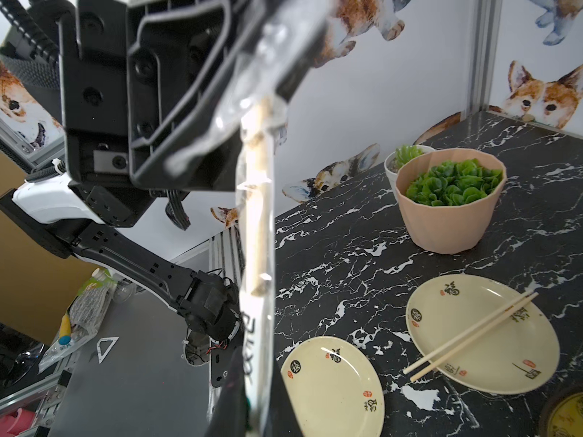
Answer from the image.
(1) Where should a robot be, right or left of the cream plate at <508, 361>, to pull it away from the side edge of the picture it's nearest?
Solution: left
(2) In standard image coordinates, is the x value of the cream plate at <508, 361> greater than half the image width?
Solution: yes
